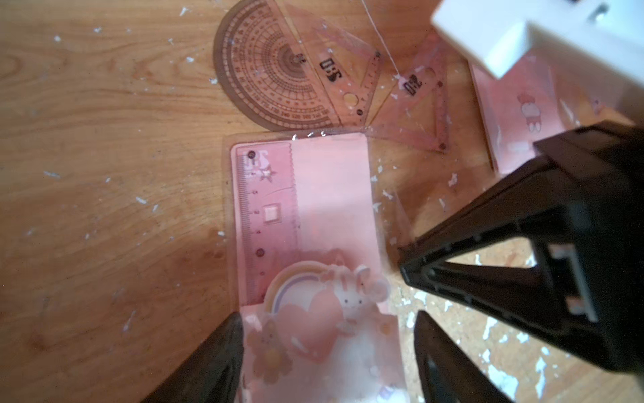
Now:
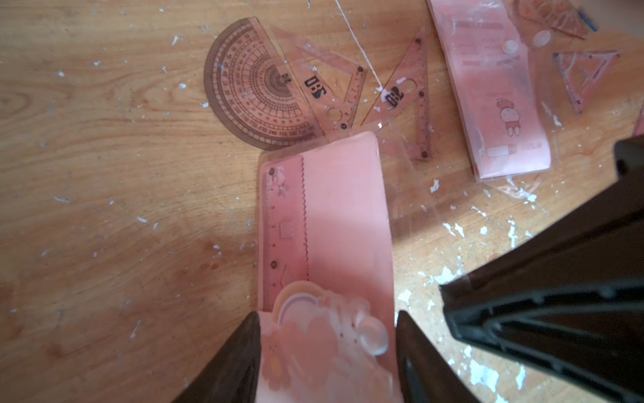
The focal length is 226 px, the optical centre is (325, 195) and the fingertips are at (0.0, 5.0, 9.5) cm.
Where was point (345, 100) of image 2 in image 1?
[361, 85]
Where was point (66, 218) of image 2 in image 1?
[56, 195]
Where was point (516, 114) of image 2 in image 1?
[536, 109]
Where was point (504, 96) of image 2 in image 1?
[525, 90]
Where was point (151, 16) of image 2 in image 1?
out of view
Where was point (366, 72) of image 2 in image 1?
[383, 57]
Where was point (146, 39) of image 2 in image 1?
[152, 7]
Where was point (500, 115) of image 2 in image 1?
[521, 110]
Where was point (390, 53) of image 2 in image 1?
[408, 40]
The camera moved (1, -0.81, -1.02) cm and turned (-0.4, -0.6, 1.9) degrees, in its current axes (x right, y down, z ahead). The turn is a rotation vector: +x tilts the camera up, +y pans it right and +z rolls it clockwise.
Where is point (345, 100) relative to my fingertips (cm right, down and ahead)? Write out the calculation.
Same point in image 1: (361, 85)
Lens distortion: small
With the camera's turn undone = (361, 85) rotated by (0.4, 0.6, -1.9) degrees = (360, 82)
Shift in y = 82 − 100 = -18 px
Pixels from centre = 82 − 195 = -113 px
Depth = (focal length × move down − pixels from centre × move ahead) / shift = (226 × (-0.81) − (-113) × (-1.02)) / (-18) = (-183.06 − 115.26) / (-18) = -298.32 / (-18) = 16.6 cm
Right of the camera ≈ 1.5 cm
Down from the camera ≈ -6.5 cm
From the fingertips = (right, down, depth) − fingertips = (1.5, -6.5, 16.6) − (0.0, 5.0, 9.5) = (1.5, -11.5, 7.1) cm
Is that point where the fingertips would close? no
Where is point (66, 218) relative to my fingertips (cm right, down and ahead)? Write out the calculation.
Same point in image 1: (56, 195)
Lens distortion: small
With the camera's turn undone = (56, 195) rotated by (0.4, 0.6, -1.9) degrees = (62, 202)
Shift in y = 202 − 218 = -16 px
Pixels from centre = 202 − 195 = 7 px
Depth = (focal length × move down − pixels from centre × move ahead) / shift = (226 × (-0.81) − 7 × (-1.02)) / (-16) = (-183.06 − (-7.14)) / (-16) = -175.92 / (-16) = 11.0 cm
Right of the camera = (x − centre x) × depth / focal length = (66 − 325) × 11.0 / 226 = -12.6 cm
Down from the camera = (y − centre y) × depth / focal length = (218 − 195) × 11.0 / 226 = 1.1 cm
From the fingertips = (right, down, depth) − fingertips = (-12.6, 1.1, 11.0) − (0.0, 5.0, 9.5) = (-12.6, -3.9, 1.5) cm
Is that point where the fingertips would close? no
